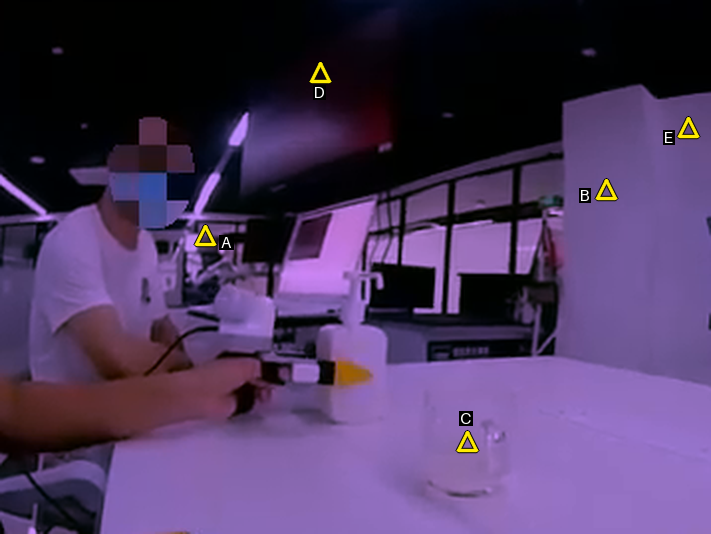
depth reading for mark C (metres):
0.3
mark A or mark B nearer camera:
mark B
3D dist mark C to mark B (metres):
2.9
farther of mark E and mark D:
mark E
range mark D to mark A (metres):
4.4
